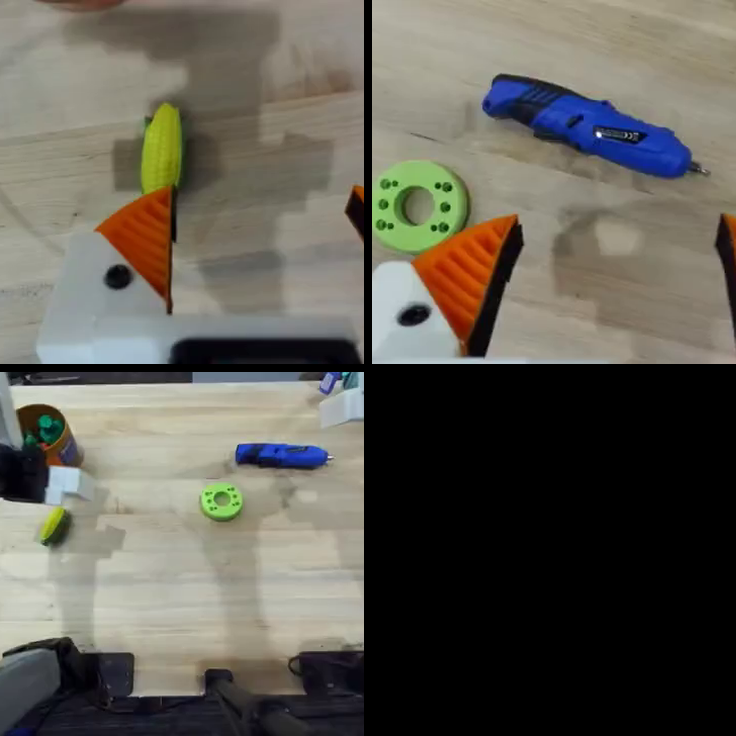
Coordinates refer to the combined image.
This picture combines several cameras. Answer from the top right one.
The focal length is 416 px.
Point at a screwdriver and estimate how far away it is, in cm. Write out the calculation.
Position in the image: (592, 125)
Edge pixels: (590, 154), (608, 101)
Size in the image = sqrt((608 - 590)^2 + (154 - 101)^2) = 56 px
True size ≈ 5.5 cm
Distance = focal length * true size / size in the image = 416 * 5.5 / 56 = 40.9 cm
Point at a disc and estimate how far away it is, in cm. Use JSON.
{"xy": [417, 205], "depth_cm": 41.2}
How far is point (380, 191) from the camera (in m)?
0.394
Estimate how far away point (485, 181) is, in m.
0.419
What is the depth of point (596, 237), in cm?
41.9
